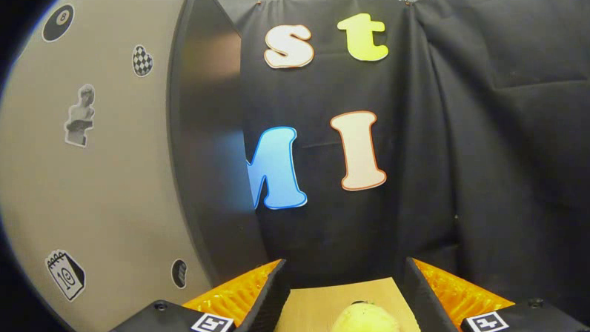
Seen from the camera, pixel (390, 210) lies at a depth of 812 mm.
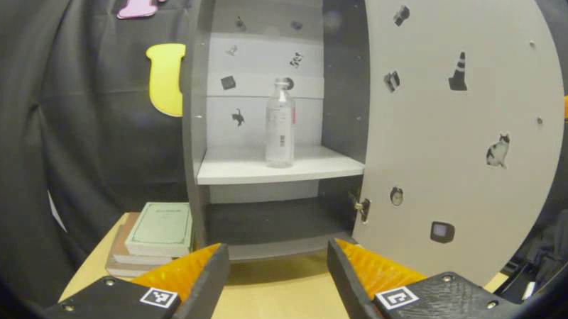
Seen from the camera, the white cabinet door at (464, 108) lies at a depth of 243 mm.
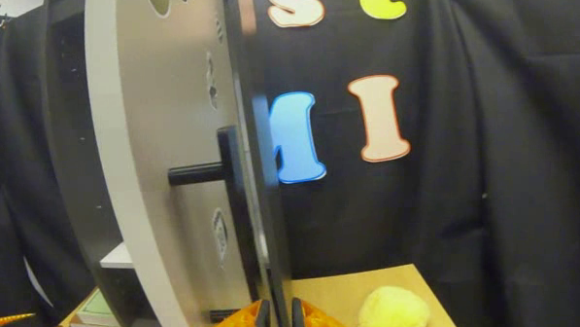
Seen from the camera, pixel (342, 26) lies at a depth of 959 mm.
